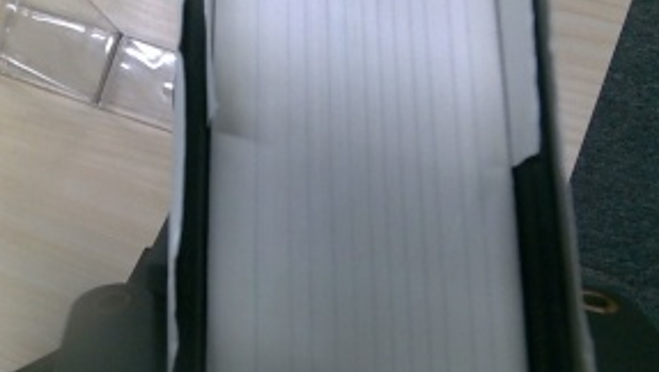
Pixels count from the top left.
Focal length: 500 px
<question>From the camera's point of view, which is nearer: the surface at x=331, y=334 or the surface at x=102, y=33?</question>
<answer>surface at x=331, y=334</answer>
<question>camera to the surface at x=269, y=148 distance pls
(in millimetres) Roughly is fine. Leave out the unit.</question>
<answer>66</answer>
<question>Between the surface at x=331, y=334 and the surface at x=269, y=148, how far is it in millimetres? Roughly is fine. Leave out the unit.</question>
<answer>25</answer>
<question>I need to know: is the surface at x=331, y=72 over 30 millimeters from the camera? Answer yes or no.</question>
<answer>Yes</answer>
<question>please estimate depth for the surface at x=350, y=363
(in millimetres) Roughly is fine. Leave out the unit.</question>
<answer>63</answer>
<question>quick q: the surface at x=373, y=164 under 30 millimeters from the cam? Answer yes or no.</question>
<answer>No</answer>
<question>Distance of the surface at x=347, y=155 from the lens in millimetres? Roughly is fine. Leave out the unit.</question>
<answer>67</answer>
